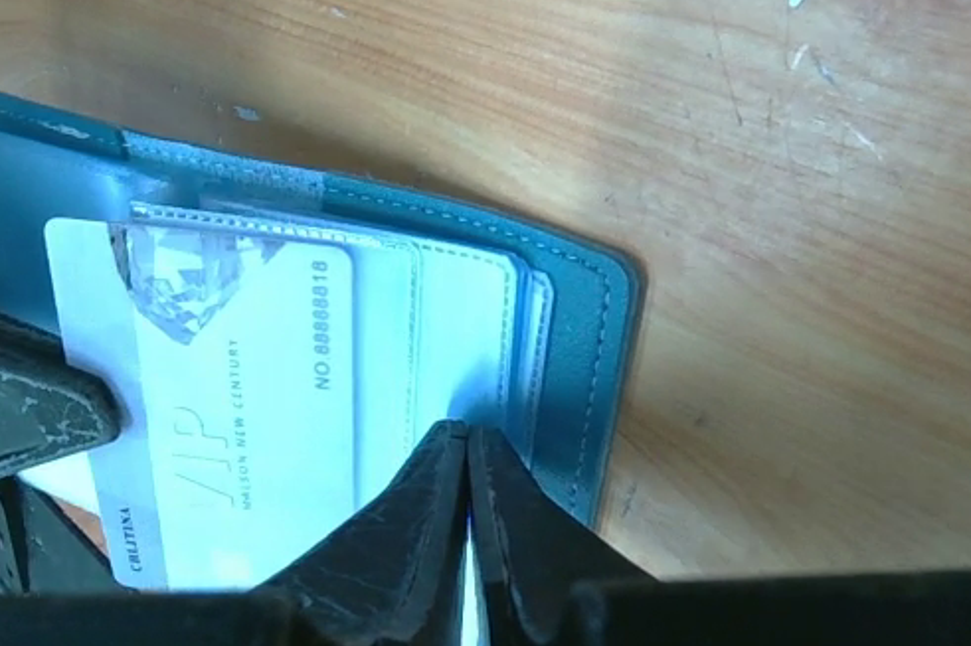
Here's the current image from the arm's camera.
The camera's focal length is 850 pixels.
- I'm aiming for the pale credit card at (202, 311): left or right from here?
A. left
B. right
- A
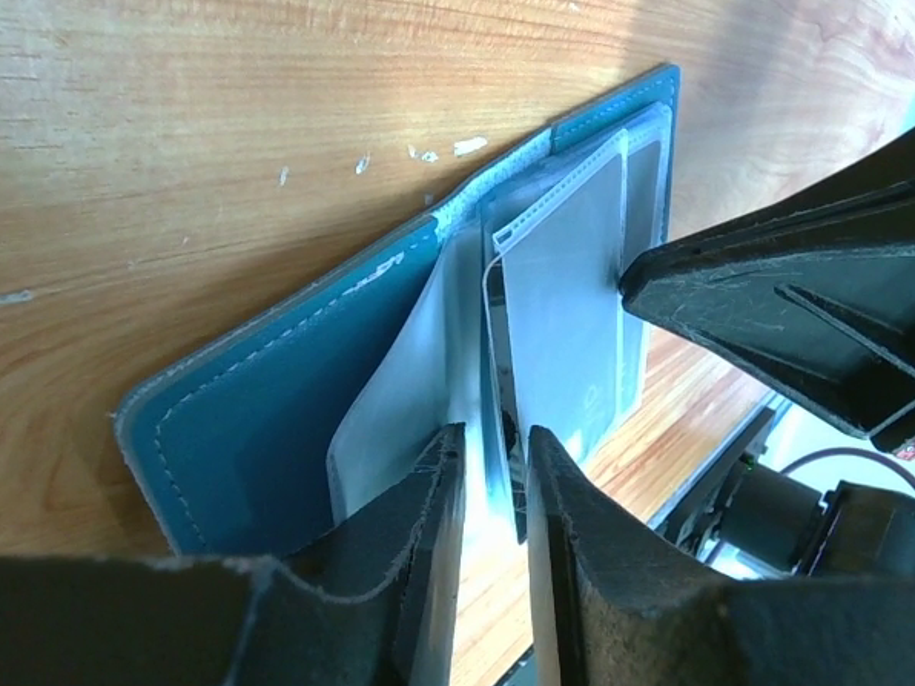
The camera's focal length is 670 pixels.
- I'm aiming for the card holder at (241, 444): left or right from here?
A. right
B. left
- B
